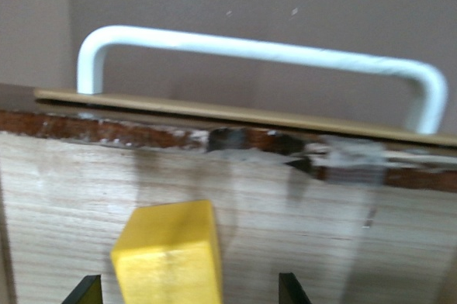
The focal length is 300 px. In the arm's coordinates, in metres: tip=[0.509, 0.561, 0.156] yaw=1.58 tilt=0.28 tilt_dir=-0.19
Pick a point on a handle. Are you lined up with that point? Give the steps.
Handle: at (262, 52)
Going straight down, the gripper lands at: (190, 278)
Error right in the image ≈ 0.034 m
Error up in the image ≈ 0.115 m
Image right, in the arm's axes = (cos(yaw), sin(yaw)) = (cos(1.58), sin(1.58)) = (-0.009, 1.000)
Image up, in the arm's axes = (-sin(yaw), cos(yaw)) = (-1.000, -0.009)
Move = error right × image right + error up × image up = 0.034 × (-0.009, 1.000) + 0.115 × (-1.000, -0.009) = (-0.115, 0.033) m
Goal = tip + move = (0.509, 0.561) + (-0.115, 0.033) = (0.394, 0.594) m
Length of the move = √((-0.115)² + 0.033²) = 0.120 m
Lined up (within 0.02 m)? 0.120 ≥ 0.02, so no
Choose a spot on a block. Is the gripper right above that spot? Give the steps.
Block: at (168, 264)
Going straight down, the gripper lands at: (190, 278)
Error right in the image ≈ -0.008 m
Error up in the image ≈ 0.021 m
Image right, in the arm's axes = (cos(yaw), sin(yaw)) = (cos(1.58), sin(1.58)) = (-0.009, 1.000)
Image up, in the arm's axes = (-sin(yaw), cos(yaw)) = (-1.000, -0.009)
Move = error right × image right + error up × image up = -0.008 × (-0.009, 1.000) + 0.021 × (-1.000, -0.009) = (-0.021, -0.008) m
Goal = tip + move = (0.509, 0.561) + (-0.021, -0.008) = (0.488, 0.553) m
Length of the move = √((-0.021)² + (-0.008)²) = 0.022 m
Lined up (within 0.02 m)? 0.022 ≥ 0.02, so no
